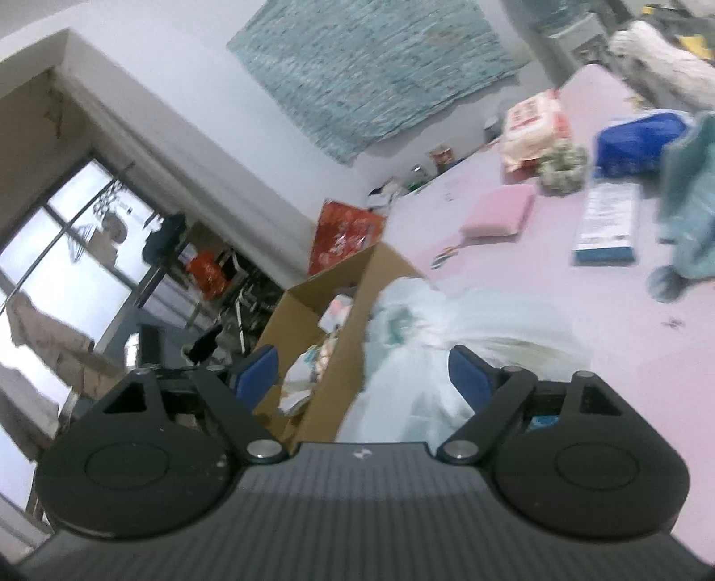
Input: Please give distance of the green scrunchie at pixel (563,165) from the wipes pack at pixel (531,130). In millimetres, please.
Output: 66
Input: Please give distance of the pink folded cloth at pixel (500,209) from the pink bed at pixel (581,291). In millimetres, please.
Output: 189
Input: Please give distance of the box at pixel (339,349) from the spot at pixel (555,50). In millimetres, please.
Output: 1663
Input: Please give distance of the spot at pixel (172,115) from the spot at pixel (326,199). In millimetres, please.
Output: 1061
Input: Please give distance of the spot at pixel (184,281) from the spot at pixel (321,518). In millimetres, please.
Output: 3309
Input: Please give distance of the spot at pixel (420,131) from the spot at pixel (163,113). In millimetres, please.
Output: 1532
